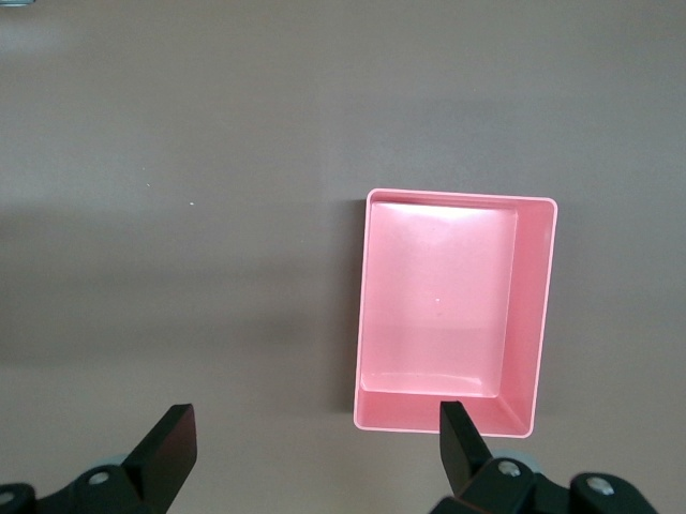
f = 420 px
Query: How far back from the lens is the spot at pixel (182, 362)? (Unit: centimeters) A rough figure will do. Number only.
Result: 65
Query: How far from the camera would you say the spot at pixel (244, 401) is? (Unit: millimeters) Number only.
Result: 658
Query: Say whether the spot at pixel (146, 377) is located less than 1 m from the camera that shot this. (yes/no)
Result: yes
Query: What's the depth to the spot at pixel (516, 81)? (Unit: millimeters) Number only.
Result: 594
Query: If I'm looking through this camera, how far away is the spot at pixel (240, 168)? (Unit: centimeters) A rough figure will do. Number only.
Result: 62
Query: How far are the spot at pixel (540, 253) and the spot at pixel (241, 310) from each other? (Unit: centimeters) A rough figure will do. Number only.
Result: 44
